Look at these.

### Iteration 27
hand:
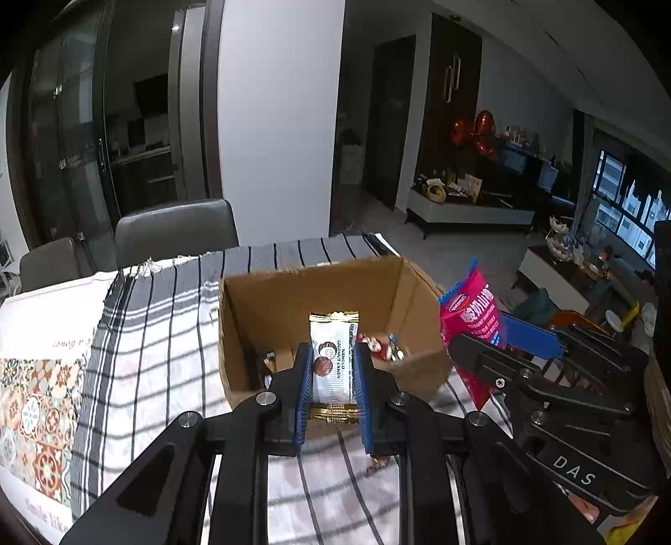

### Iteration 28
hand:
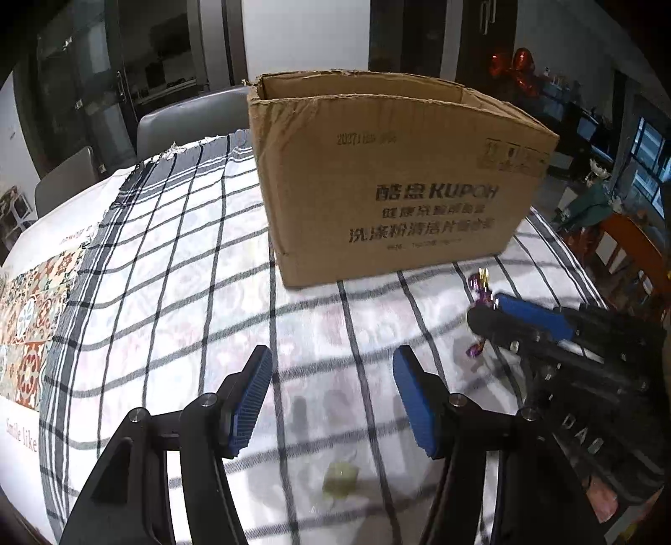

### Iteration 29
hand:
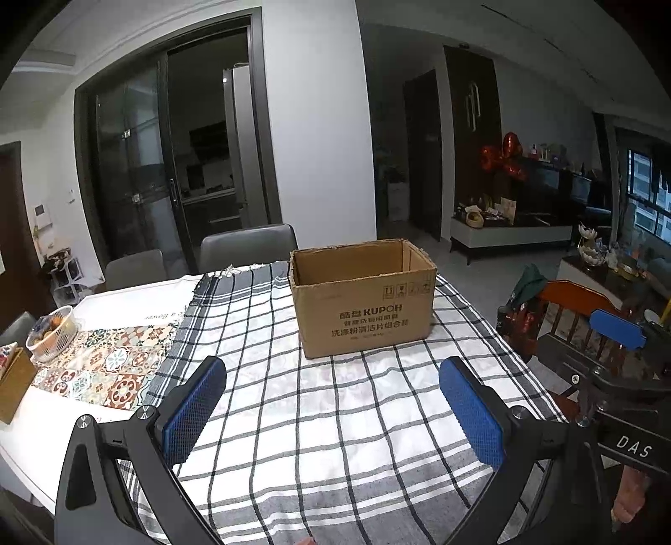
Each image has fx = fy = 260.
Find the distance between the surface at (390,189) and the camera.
11.4 feet
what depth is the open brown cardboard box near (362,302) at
1.3 feet
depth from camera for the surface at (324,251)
1.7 feet
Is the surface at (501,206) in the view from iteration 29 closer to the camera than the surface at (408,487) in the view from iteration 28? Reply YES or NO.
NO
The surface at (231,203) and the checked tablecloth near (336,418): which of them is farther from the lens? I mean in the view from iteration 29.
The surface at (231,203)
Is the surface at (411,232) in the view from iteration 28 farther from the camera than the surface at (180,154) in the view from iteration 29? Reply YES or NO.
NO
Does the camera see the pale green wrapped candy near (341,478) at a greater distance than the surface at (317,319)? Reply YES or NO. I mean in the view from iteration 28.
NO
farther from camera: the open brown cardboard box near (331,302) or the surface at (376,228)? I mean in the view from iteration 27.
The surface at (376,228)
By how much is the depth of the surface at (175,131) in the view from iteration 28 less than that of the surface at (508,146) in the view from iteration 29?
5.0 feet
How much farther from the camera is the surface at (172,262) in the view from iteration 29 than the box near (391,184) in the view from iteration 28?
5.0 feet
